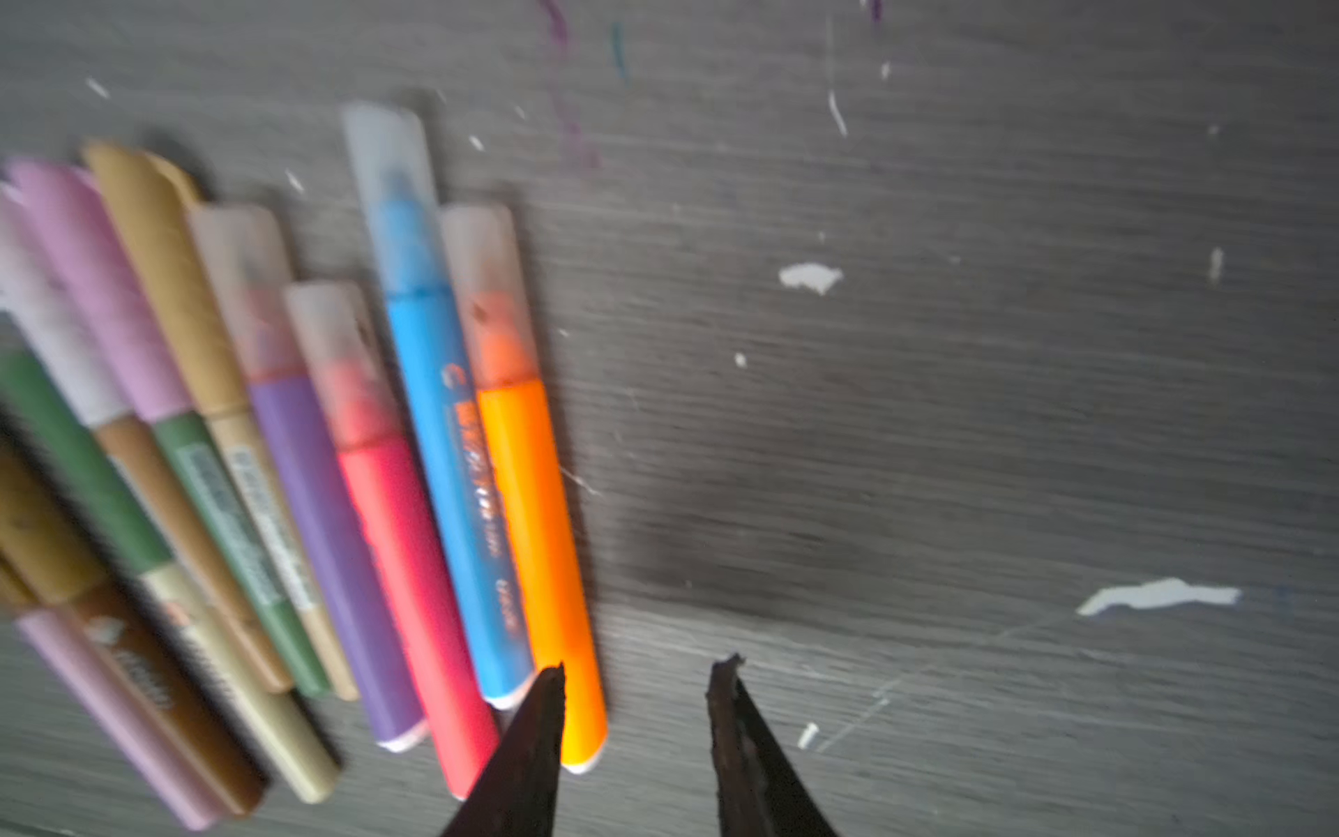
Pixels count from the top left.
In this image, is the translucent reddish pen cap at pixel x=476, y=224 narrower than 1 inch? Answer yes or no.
yes
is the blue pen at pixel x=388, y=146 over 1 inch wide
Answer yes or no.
no
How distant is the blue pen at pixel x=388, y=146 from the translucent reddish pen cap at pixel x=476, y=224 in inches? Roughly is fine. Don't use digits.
one inch
